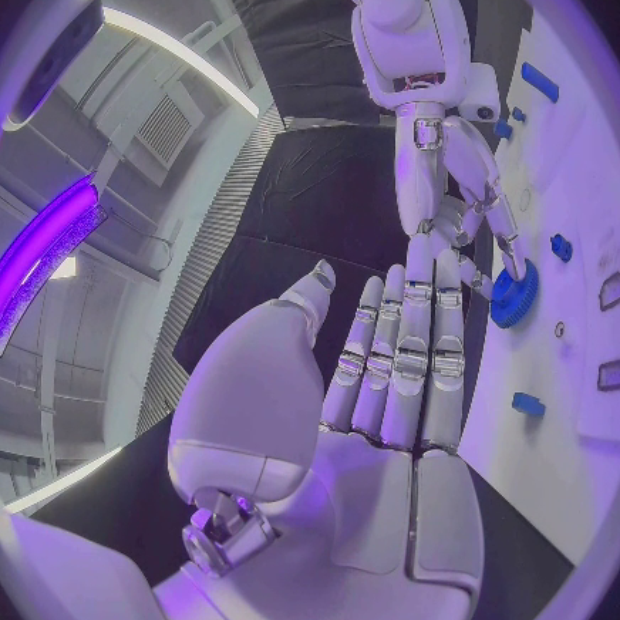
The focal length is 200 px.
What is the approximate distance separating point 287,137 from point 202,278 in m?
1.047

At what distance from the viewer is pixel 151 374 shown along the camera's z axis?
1235mm

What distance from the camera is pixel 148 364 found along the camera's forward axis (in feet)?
4.404

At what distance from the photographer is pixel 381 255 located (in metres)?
0.702

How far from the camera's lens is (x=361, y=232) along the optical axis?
2.516 ft

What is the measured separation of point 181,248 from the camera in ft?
5.357

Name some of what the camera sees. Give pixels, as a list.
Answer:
- gear (512, 293)

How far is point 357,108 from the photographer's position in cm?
88.5

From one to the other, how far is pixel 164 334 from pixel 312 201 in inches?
53.59

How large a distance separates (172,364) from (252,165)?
4.526 ft

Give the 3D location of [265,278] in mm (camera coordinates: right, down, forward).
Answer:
(-219, -126, 937)

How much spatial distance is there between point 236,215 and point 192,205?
0.931m

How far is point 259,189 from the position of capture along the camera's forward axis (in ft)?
3.966

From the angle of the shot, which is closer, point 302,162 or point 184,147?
point 302,162

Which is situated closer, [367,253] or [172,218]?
[367,253]

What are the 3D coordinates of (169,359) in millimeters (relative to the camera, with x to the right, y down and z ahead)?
(-1011, 275, 1176)

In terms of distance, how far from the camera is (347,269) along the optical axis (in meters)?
0.759

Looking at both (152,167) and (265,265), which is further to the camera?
(152,167)
